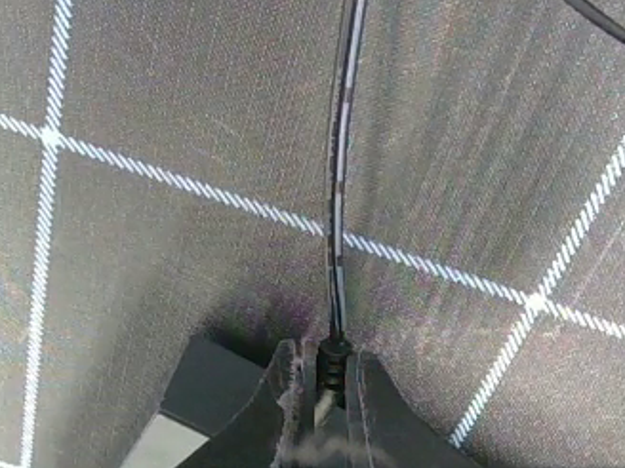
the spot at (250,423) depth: 0.100 m
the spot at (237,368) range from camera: 0.164 m
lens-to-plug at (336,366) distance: 0.135 m
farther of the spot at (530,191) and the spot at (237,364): the spot at (237,364)
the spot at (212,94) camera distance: 0.141 m
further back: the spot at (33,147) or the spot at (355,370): the spot at (33,147)
